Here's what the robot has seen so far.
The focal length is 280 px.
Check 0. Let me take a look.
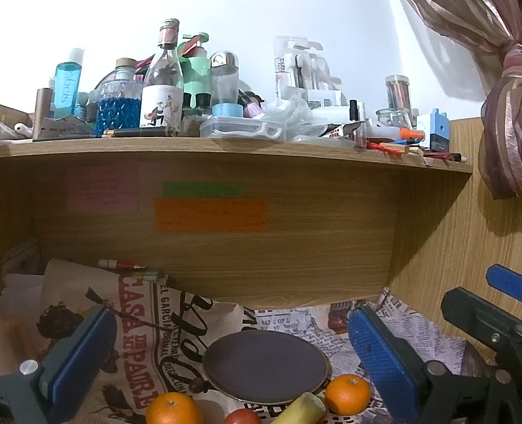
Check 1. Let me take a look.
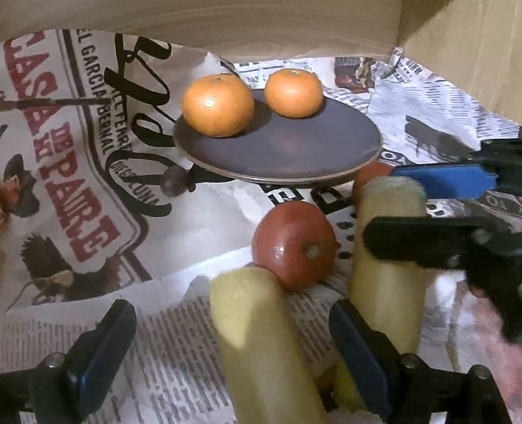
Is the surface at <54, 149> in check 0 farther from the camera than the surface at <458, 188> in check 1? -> yes
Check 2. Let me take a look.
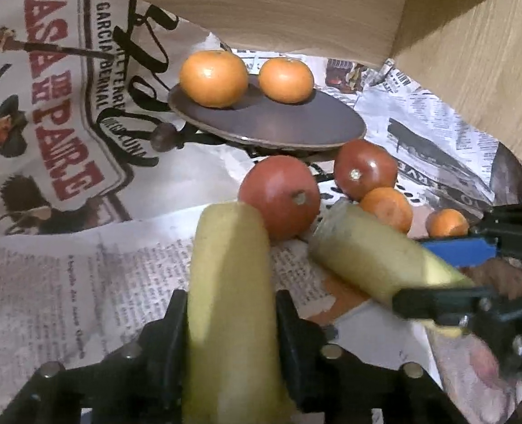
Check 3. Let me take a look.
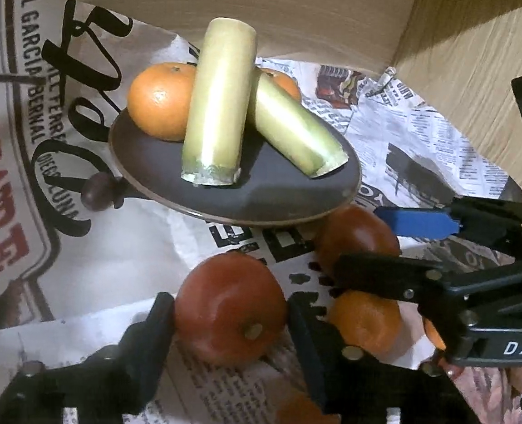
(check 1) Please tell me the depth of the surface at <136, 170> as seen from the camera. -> about 0.225 m
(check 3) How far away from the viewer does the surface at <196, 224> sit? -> about 0.163 m
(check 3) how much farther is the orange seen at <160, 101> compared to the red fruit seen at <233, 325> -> about 0.075 m
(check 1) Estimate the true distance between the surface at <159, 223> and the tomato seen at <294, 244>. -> about 0.103 m
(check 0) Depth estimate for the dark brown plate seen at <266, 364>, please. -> about 0.405 m
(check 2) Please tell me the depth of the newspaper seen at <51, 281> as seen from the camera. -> about 0.107 m
